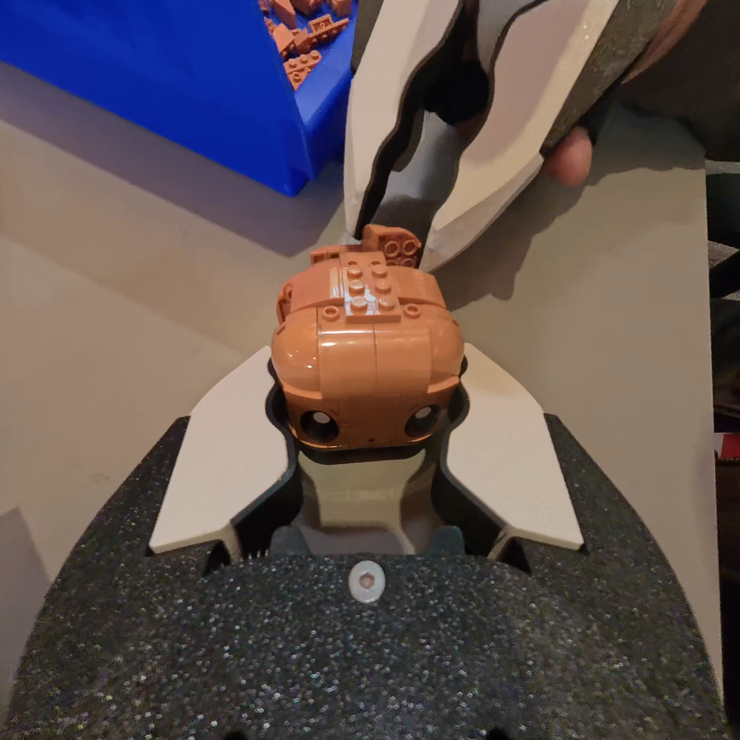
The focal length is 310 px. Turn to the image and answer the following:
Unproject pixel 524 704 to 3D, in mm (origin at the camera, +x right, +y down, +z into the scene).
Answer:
(19, 41, 38)

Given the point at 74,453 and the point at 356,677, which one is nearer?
the point at 356,677

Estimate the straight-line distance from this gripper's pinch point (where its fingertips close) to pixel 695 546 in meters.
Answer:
0.18

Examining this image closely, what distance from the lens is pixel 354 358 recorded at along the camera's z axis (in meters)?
0.09

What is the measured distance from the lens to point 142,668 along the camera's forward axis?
0.04 metres

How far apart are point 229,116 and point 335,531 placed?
186 mm

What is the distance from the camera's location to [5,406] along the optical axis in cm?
13.4

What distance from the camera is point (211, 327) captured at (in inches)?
5.99

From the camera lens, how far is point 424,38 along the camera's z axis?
107mm

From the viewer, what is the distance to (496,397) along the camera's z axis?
0.10 meters

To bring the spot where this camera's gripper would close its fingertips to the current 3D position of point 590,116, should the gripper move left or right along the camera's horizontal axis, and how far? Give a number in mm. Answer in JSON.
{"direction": "right", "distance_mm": 79}

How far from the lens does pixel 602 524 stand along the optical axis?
62mm

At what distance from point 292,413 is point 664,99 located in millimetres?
306

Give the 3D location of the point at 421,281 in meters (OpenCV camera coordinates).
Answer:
(0.017, -0.029, 0.102)

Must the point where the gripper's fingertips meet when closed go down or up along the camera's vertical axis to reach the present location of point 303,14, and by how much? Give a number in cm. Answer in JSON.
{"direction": "up", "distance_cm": 22.9}

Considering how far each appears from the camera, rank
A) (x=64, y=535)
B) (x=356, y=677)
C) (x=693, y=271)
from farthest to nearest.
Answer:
1. (x=693, y=271)
2. (x=64, y=535)
3. (x=356, y=677)

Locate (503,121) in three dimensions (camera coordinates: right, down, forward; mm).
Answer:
(45, -84, 105)

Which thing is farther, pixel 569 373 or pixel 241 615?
pixel 569 373

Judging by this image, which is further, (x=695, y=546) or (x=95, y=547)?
(x=695, y=546)

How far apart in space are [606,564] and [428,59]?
154 mm

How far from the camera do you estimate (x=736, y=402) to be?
0.919ft

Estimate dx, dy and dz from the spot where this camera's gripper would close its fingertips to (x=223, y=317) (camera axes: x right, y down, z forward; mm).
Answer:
(-72, -17, 10)

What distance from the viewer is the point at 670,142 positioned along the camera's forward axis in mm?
213

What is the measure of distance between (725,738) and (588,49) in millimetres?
153

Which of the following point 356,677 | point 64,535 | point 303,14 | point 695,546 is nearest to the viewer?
point 356,677

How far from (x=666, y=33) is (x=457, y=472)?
0.667 feet

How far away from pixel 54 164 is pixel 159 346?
12.2cm
